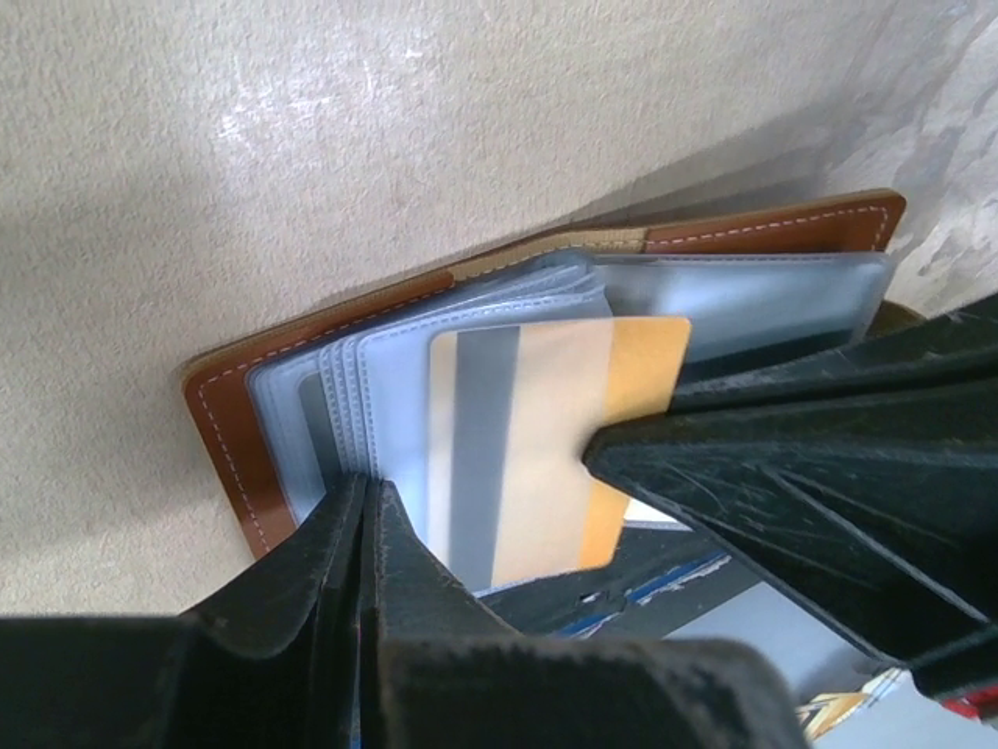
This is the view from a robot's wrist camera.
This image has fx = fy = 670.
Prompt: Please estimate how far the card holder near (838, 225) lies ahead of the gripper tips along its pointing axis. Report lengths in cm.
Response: 3.7 cm.

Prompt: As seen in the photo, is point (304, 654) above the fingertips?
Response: No.

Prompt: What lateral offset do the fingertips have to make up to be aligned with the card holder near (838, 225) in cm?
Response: Right: 10.1 cm.

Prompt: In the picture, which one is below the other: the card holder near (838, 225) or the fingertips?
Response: The fingertips.

